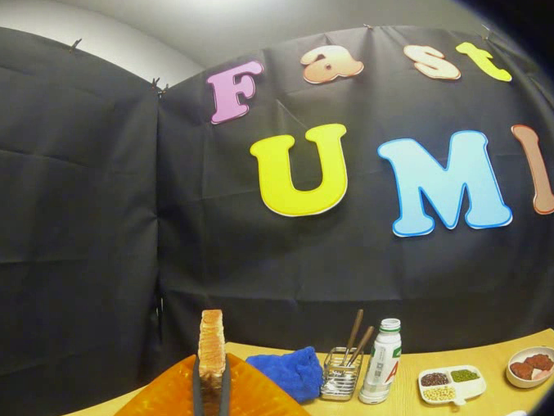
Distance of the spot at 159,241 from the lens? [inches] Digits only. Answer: 38.3
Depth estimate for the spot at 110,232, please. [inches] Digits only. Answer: 30.5
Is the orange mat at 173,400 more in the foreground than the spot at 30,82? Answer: yes
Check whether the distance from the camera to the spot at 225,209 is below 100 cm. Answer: yes
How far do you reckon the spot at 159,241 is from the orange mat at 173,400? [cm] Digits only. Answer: 99.8
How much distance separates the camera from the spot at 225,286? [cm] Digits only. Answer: 81.2
